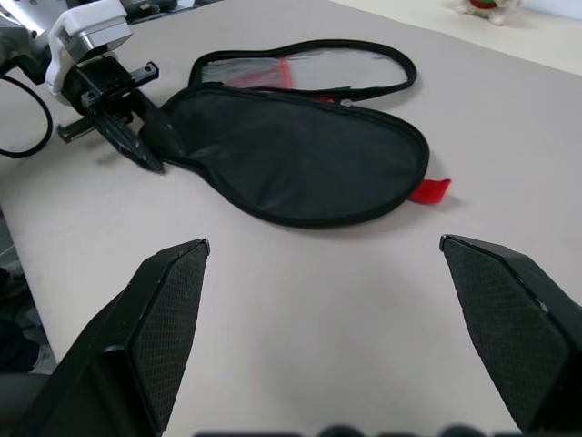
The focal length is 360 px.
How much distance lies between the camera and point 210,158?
0.310m

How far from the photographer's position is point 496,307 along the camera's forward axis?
7.8 centimetres

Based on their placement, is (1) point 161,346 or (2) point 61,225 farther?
(2) point 61,225

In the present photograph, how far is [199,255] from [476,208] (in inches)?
9.62

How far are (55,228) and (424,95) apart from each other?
0.381 m

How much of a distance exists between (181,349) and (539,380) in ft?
0.233

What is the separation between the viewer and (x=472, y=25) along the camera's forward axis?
54.7cm

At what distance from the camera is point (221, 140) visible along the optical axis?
328mm

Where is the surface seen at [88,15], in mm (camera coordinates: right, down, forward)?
(-148, -152, 265)

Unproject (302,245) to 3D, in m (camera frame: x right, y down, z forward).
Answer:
(0.011, 0.019, 0.255)

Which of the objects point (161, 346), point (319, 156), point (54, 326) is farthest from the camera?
point (319, 156)

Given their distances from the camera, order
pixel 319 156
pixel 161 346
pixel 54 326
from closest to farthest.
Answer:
pixel 161 346 → pixel 54 326 → pixel 319 156

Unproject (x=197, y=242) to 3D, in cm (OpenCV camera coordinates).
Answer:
(-2.5, 0.7, 10.0)

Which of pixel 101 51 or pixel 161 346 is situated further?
pixel 101 51

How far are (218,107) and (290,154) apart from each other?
0.361ft

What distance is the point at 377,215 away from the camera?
10.15 inches

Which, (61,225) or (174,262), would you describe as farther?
(61,225)

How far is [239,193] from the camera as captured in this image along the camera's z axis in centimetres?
28.1

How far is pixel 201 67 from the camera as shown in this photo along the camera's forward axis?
0.450 metres

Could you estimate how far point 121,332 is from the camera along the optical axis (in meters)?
0.060

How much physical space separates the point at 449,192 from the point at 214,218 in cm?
18.8

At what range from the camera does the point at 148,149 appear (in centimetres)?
31.6

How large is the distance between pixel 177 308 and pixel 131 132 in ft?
0.914
